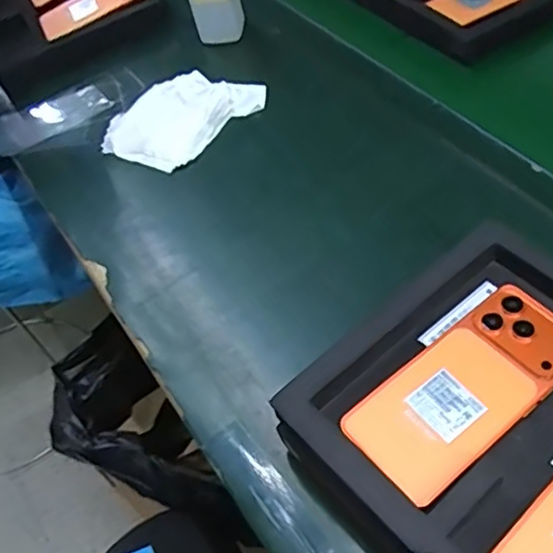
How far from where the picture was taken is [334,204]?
60.4 centimetres

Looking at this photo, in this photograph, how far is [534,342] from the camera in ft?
1.324

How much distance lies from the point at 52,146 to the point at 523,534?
0.635 m

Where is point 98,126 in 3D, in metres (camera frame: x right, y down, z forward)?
(-0.198, -0.169, 0.733)

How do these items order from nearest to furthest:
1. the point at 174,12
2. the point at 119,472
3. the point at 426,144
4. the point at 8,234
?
the point at 426,144 < the point at 119,472 < the point at 174,12 < the point at 8,234

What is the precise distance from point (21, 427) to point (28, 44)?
0.842m

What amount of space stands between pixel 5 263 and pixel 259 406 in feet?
2.124

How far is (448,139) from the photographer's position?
2.057ft

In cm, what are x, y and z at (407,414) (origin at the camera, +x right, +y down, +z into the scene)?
(8.4, 8.8, 39.2)

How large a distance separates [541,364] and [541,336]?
0.069ft

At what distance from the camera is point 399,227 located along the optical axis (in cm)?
56.5

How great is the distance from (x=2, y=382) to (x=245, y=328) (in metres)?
1.116

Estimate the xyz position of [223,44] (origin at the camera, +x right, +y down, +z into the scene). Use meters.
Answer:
(-0.066, -0.298, 0.819)

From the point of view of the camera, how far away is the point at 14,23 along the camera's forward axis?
2.947 feet

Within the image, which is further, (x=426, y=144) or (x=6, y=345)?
(x=6, y=345)

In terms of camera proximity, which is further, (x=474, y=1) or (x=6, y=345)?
(x=6, y=345)

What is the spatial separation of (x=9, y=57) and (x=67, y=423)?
1.535 ft

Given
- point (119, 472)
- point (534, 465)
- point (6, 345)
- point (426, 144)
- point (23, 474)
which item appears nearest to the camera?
point (534, 465)

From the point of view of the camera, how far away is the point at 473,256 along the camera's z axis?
17.64 inches

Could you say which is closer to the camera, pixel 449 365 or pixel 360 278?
pixel 449 365

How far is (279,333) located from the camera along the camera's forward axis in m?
0.524

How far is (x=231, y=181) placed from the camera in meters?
0.646

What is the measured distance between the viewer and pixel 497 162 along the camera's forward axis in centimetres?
58.9
